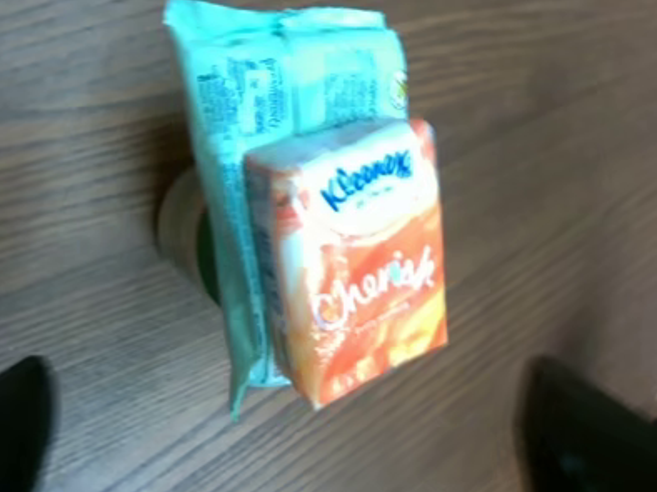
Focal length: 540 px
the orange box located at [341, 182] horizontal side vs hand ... right
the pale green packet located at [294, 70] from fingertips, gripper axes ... right by 1cm / up by 3cm / forward by 9cm
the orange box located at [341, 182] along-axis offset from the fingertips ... 6cm
